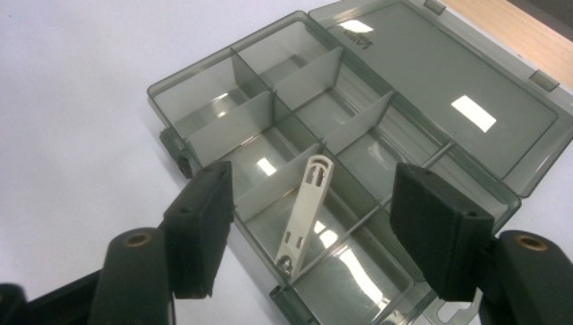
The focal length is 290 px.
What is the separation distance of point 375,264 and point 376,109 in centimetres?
9.9

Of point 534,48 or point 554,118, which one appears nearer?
point 554,118

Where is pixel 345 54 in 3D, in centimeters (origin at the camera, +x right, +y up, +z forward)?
(4.2, 7.6, 20.8)

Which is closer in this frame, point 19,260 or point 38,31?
point 19,260

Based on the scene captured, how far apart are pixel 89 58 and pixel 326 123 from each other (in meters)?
0.206

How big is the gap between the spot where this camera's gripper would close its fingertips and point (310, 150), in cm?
5.8

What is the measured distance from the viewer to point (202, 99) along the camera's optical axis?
0.717 feet

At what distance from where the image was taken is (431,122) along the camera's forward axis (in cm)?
18.1

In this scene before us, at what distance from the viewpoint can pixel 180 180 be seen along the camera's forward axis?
7.94 inches

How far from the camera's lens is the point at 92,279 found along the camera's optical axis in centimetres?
6.1

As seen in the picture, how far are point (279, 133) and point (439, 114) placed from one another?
0.130m

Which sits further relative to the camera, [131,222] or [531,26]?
[531,26]

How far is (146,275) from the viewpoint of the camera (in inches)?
2.11

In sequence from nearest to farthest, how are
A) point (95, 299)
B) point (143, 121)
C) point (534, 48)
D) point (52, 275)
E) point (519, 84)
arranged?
1. point (95, 299)
2. point (52, 275)
3. point (143, 121)
4. point (519, 84)
5. point (534, 48)

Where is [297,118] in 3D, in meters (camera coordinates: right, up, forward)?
(0.007, 0.027, 0.179)

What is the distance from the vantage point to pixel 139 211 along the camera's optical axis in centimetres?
19.1

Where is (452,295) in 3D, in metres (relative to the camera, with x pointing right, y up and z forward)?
(0.042, -0.033, 0.073)

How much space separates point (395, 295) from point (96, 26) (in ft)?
1.058

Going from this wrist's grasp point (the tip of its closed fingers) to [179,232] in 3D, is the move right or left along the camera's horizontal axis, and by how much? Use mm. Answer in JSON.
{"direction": "left", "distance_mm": 33}

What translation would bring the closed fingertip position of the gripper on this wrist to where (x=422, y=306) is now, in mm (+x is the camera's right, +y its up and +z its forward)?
(55, -61, 25)

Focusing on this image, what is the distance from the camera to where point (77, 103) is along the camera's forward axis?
22.6 cm

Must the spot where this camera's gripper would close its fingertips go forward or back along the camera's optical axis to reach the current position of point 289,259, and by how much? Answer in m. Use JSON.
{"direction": "forward", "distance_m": 0.055}

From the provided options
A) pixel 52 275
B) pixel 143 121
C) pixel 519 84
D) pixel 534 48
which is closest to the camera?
pixel 52 275

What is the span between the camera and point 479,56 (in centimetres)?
25.7

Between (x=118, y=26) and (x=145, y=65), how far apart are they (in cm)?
5.6

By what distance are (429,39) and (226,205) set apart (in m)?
0.260

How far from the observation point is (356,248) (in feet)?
0.607
